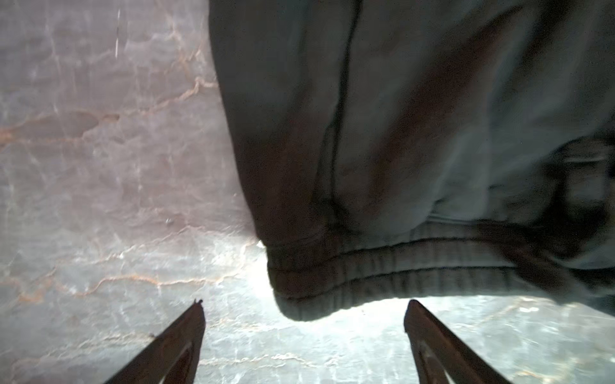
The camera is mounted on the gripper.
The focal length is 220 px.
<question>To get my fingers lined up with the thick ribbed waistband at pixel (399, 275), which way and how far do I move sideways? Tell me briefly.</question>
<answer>5.8 cm to the right, approximately.</answer>
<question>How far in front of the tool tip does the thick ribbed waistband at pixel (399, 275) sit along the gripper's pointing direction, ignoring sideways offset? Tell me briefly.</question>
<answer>Around 3.2 cm to go.</answer>
